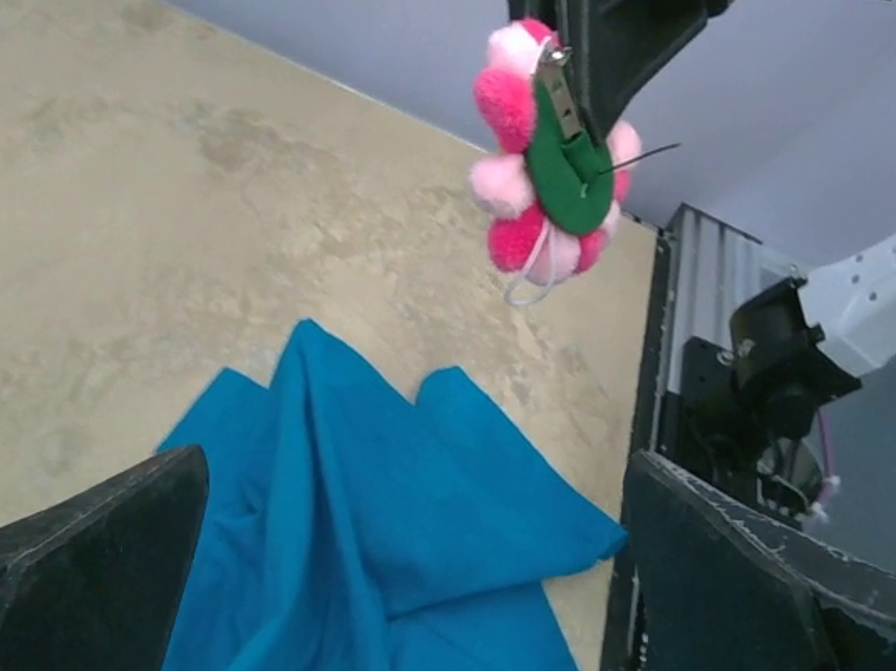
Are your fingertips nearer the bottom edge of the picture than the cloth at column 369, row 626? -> no
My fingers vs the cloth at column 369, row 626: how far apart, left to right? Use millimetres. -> left: 35 millimetres
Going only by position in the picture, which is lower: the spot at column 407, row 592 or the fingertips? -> the spot at column 407, row 592
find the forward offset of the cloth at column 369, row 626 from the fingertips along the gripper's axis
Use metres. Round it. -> 0.06 metres
